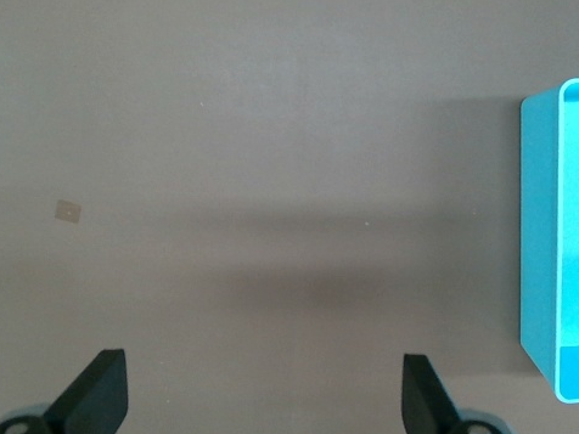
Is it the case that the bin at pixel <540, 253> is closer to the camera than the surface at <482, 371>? Yes
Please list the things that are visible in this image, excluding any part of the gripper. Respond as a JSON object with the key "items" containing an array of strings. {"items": ["bright blue open container", "small brownish square", "grey-brown surface"]}
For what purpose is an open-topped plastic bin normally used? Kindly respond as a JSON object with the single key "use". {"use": "holding or storing items"}
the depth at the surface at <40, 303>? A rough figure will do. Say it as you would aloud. Five hundred eighty-six millimetres
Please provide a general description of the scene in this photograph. The photograph shows a largely empty, smooth grey-brown surface with soft shadows across it. A bright blue open container is partly visible at the right edge, and a small brownish square mark or piece lies toward the left. Two dark gripper fingers extend into view at the bottom.
